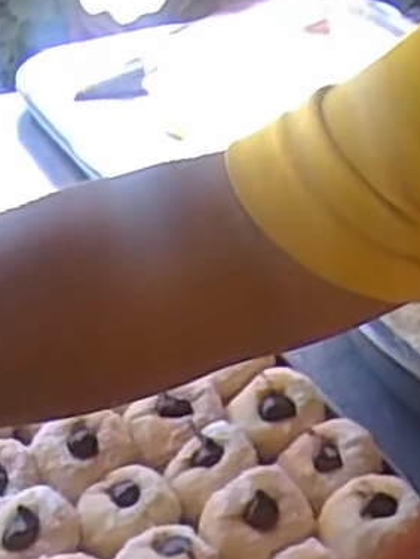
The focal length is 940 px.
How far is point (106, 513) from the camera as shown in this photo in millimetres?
458

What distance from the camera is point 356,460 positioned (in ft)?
1.596

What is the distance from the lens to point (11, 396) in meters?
0.284

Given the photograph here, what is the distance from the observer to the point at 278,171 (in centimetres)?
29.4

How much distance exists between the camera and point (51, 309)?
0.930 feet

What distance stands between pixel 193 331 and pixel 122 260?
35 mm

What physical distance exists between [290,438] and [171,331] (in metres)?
0.211

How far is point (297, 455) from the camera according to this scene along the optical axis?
49.0cm

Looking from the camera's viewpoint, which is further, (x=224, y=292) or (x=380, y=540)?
(x=380, y=540)

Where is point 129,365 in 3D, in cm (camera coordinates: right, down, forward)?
(-2.6, 2.7, 30.4)

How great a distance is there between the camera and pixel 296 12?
0.916 meters

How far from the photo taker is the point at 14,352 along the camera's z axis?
28.0cm

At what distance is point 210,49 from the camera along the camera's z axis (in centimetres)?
86.2

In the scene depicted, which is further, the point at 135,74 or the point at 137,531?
the point at 135,74

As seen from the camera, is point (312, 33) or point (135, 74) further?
point (312, 33)

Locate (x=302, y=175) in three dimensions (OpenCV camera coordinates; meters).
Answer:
(0.028, -0.032, 0.288)

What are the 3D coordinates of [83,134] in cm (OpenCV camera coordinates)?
(-11.2, -12.9, 82.0)

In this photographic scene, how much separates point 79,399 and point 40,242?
52mm

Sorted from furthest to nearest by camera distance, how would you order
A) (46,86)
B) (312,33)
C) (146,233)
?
1. (312,33)
2. (46,86)
3. (146,233)

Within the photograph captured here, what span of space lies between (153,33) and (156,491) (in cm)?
51.0

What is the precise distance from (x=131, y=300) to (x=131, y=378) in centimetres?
2.6

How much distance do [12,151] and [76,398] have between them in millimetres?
602

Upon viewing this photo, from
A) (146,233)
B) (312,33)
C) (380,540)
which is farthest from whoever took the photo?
(312,33)
